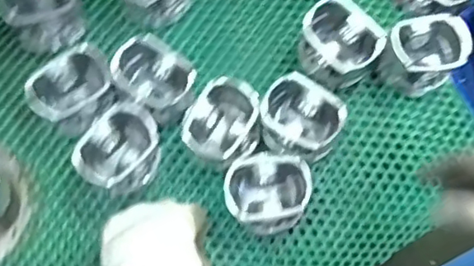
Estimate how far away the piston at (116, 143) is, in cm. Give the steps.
Edge pixels: (119, 102), (119, 197)
True size ≈ 8.7 cm
Size in the image = 197 - 102 = 95 px
Focal length ≈ 570 px
Depth = focal length · true size / size in the image = 570 · 8.7 / 95 = 52.2 cm
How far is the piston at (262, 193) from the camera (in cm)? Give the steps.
Edge pixels: (223, 192), (312, 192)
True size ≈ 8.2 cm
Size in the image = 312 - 223 = 89 px
Depth = focal length · true size / size in the image = 570 · 8.2 / 89 = 52.5 cm
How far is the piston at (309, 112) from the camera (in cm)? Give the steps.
Edge pixels: (261, 97), (336, 143)
True size ≈ 8.3 cm
Size in the image = √((336 - 261)² + (143 - 97)²) = 88 px
Depth = focal length · true size / size in the image = 570 · 8.3 / 88 = 53.8 cm
